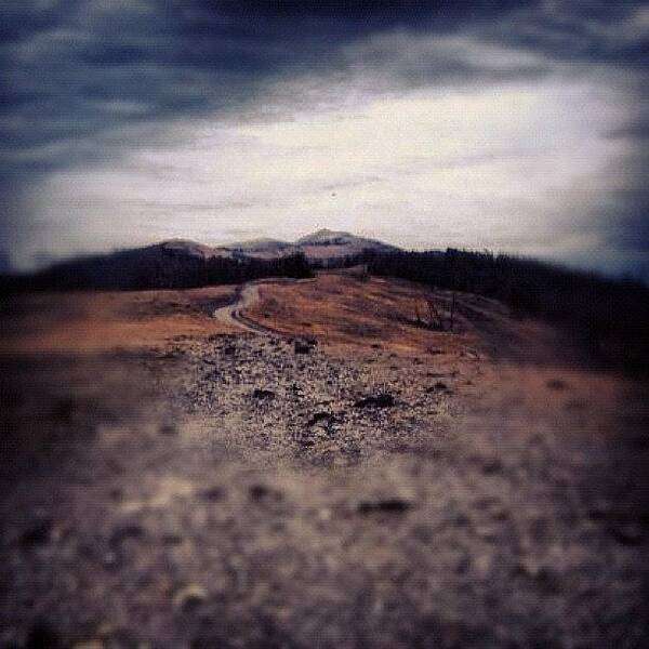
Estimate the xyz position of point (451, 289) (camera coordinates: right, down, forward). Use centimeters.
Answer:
(56, -16, 266)

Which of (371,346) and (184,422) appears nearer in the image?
(371,346)

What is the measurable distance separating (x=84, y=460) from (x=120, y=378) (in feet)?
9.45

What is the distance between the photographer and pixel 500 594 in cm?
486

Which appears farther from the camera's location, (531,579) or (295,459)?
(531,579)

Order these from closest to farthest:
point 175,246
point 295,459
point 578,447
point 175,246 → point 295,459 → point 578,447

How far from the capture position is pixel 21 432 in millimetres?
5266

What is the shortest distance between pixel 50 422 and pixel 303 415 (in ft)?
8.76

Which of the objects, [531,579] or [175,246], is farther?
[531,579]

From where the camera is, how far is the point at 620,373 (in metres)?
2.86

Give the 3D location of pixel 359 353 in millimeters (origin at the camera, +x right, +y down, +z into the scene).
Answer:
(170, 139, 2893)

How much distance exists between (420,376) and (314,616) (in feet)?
8.89

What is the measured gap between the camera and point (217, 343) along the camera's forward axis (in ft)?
9.91

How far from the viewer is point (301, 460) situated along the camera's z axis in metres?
3.52

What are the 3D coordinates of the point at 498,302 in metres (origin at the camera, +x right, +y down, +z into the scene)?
(0.81, -0.10, 2.79)

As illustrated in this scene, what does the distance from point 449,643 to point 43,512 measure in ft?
12.4

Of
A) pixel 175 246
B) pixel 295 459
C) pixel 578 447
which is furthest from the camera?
pixel 578 447

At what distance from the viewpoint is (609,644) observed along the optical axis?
175 inches

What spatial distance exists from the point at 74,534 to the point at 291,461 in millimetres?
2885

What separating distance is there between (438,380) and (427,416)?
0.44 metres

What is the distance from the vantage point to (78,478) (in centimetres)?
584

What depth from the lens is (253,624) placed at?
15.3 feet

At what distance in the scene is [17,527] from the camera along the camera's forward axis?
18.1 feet
